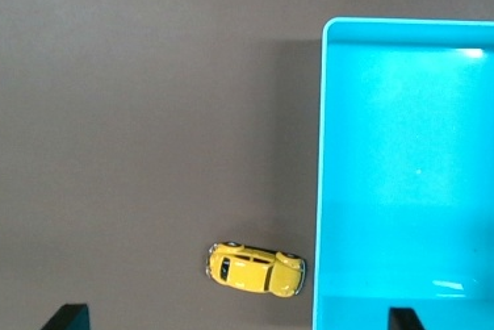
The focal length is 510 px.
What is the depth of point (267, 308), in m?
0.603
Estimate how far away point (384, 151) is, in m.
0.583
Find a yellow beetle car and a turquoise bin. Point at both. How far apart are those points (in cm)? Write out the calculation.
Yellow beetle car: at (258, 270), depth ≈ 56.5 cm
Turquoise bin: at (446, 141), depth ≈ 58.1 cm
Difference across the image ≈ 25.7 cm
Depth difference = 58.1 − 56.5 = 1.6 cm
Straight-line distance = √(difference across the image² + depth difference²) = √(25.7² + 1.6²) = 25.7 cm
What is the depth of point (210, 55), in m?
0.577
